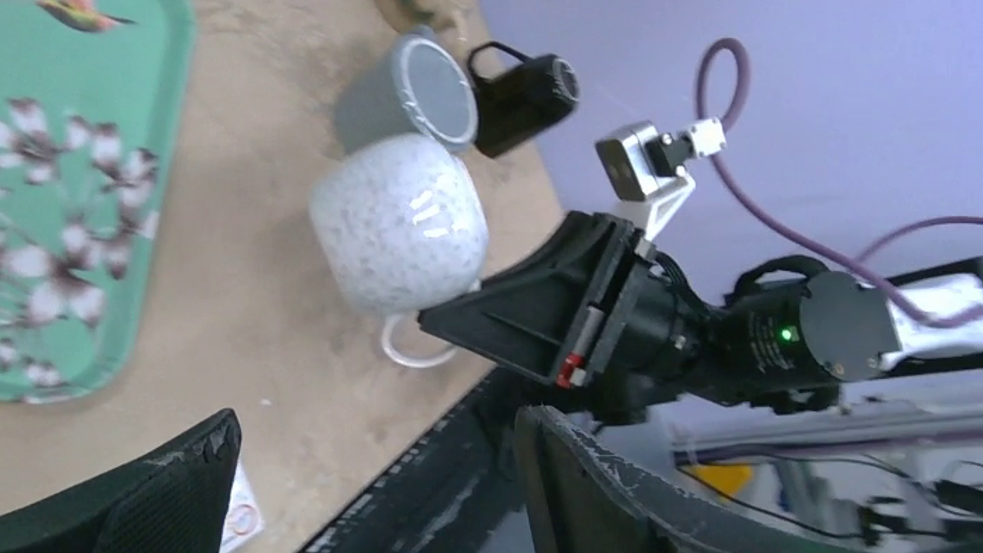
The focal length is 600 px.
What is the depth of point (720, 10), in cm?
65.1
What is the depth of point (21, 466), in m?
0.301
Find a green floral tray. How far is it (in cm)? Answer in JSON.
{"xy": [2, 90], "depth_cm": 32.7}
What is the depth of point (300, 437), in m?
0.427
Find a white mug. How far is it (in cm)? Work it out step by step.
Pixel: (397, 219)
Edge pixels: (336, 283), (484, 221)
Size in pixels = √((484 - 336)² + (283 - 221)²) = 160 px
Actual size ≈ 8.7 cm
Distance = focal length × actual size / size in pixels = 600 × 8.7 / 160 = 32.6 cm
